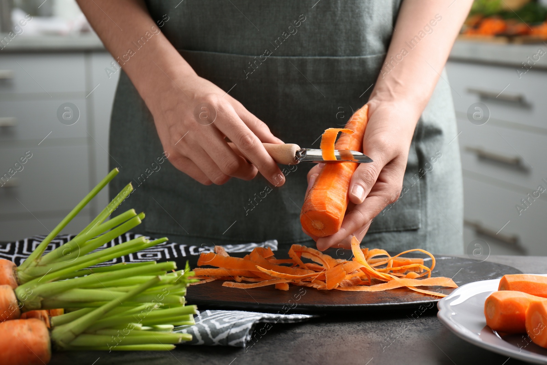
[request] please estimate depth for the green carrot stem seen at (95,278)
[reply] 0.742m
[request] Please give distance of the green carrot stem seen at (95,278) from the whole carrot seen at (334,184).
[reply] 0.332m
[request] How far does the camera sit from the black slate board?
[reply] 0.866m
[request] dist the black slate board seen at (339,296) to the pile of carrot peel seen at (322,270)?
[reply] 0.075m
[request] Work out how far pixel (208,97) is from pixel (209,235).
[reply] 0.288m
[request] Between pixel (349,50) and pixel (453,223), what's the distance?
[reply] 0.322m
